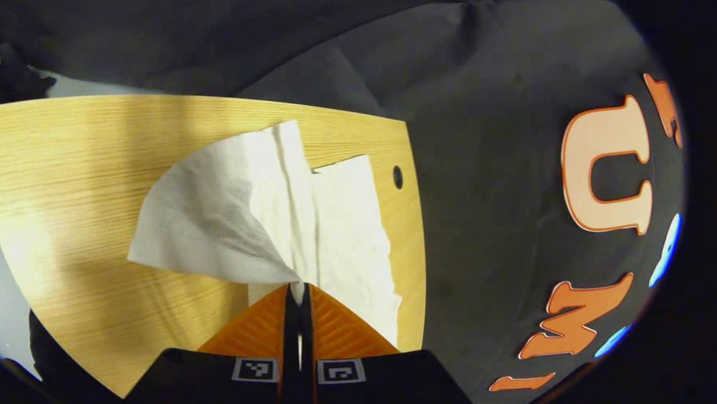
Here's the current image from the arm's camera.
How far back from the lens is the trousers at (340, 230)? No need to be exact. Say it as you would aloud. Answer: three hundred seventy-eight millimetres
Check whether the distance from the camera to the surface at (163, 202) exceeds 100 millimetres. Answer: yep
What's the depth to the surface at (127, 199)? No need to be exact. Say it as you would aloud. Answer: one hundred forty-four millimetres
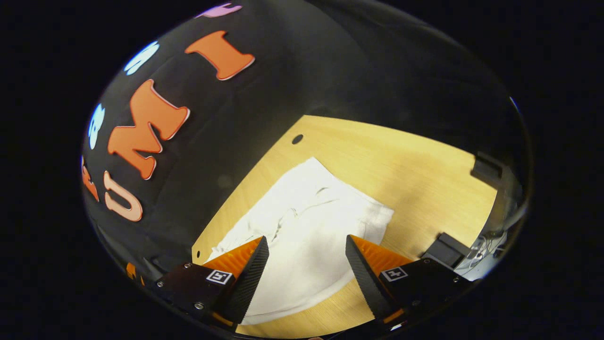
How far back from the lens is the wooden table at (401, 160)? No need to be exact. Say it as you would aloud. Answer: two hundred sixty-eight millimetres
Check whether the distance from the camera to the surface at (308, 243) exceeds 400 millimetres. Answer: nope
What's the depth to the surface at (228, 136)? No need to be exact. Say it as you would aloud. Answer: five hundred thirty-three millimetres
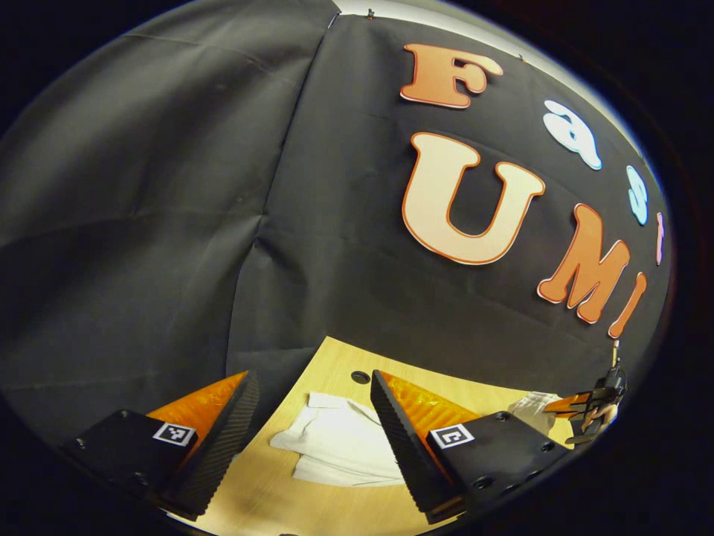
How far back from the lens is the surface at (287, 299)? No need to be exact. Say it as you would aloud. Answer: five hundred twenty-eight millimetres
Check whether the distance from the camera to the white trousers at (338, 444) exceeds 130 millimetres. Answer: yep
What's the depth to the surface at (406, 186)? No need to be exact. Say it as you would aloud. Answer: four hundred twenty-seven millimetres
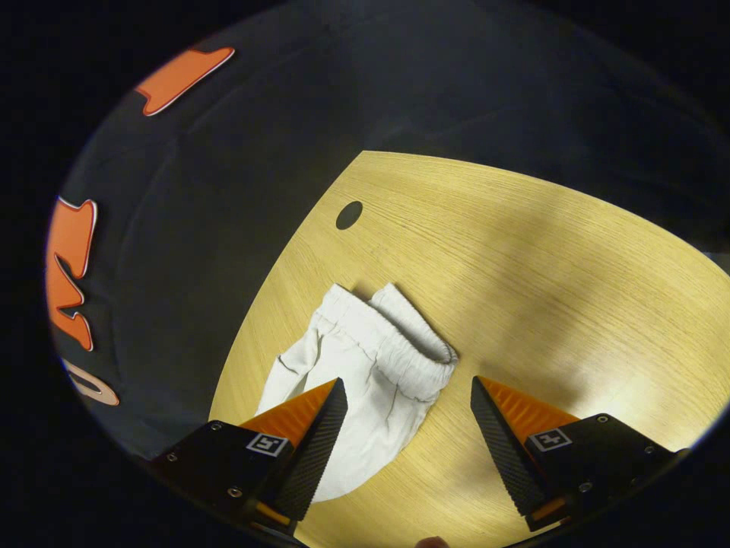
How far back from the lens is the table at (560, 304)? No need to be exact. Say it as you would aloud. Answer: one hundred thirty-eight millimetres
Check whether the distance from the camera to the surface at (385, 435) exceeds 90 millimetres. Answer: yep
What's the depth to the surface at (446, 289)? No need to be exact. Say it as you would aloud. Answer: two hundred twelve millimetres
